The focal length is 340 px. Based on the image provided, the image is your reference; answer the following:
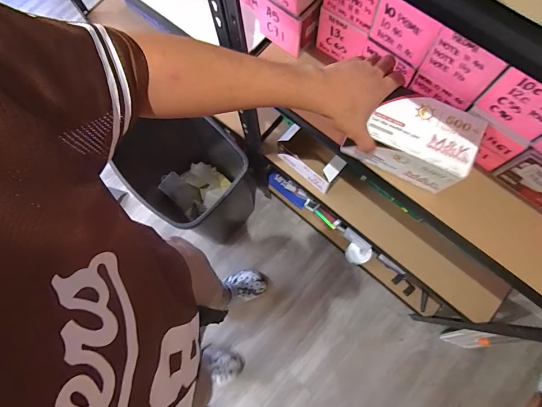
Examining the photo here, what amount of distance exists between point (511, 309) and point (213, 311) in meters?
1.182

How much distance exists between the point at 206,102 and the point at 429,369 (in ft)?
4.160

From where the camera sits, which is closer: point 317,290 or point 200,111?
point 200,111

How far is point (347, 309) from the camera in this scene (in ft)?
4.251

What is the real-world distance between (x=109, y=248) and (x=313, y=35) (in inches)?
21.98

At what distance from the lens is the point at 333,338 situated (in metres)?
1.281

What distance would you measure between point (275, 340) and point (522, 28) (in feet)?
4.040

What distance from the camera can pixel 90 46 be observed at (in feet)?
0.830

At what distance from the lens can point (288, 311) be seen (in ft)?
4.279

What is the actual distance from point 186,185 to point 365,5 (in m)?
1.054

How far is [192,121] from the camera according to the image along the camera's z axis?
4.356ft

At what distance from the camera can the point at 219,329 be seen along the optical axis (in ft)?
4.231

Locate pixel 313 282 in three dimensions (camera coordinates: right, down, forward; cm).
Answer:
(16.8, 31.1, 132.1)

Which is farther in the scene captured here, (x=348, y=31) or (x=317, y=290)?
(x=317, y=290)

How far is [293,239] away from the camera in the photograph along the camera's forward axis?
4.508 ft

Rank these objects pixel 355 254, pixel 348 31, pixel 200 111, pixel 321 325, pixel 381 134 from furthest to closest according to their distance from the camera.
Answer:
pixel 321 325, pixel 355 254, pixel 348 31, pixel 381 134, pixel 200 111

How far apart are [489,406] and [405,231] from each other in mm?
819

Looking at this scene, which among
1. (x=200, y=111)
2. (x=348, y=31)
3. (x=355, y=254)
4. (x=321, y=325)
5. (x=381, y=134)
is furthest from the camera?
(x=321, y=325)

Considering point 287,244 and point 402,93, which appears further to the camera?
point 287,244

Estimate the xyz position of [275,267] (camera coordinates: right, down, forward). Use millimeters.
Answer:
(17, 254, 1346)

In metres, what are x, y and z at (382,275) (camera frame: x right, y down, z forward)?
(0.389, 0.252, 1.179)

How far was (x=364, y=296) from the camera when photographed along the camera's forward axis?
129.6cm

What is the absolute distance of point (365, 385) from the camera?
4.026ft
